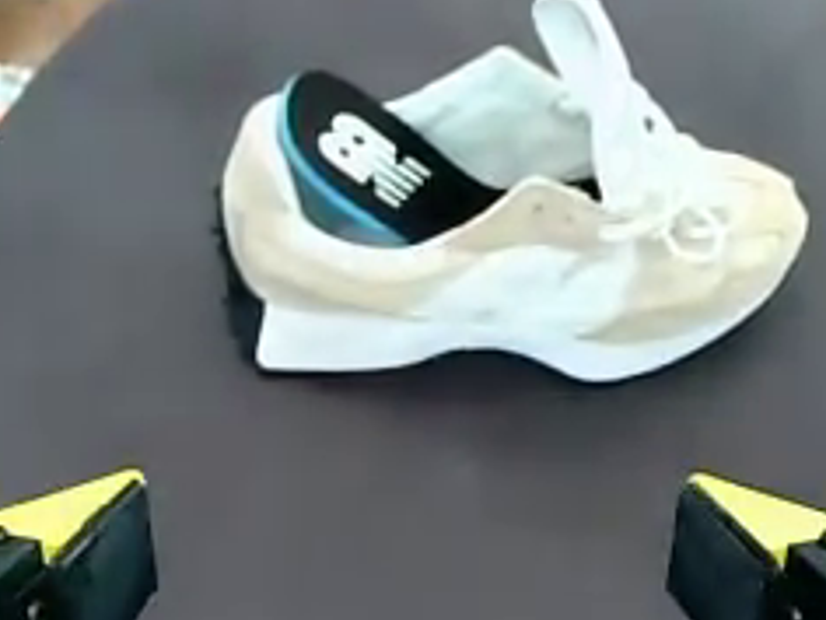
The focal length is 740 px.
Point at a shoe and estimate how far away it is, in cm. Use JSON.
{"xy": [509, 218], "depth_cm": 27.0}
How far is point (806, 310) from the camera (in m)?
0.371
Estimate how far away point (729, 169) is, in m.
0.323
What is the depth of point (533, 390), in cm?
34.0
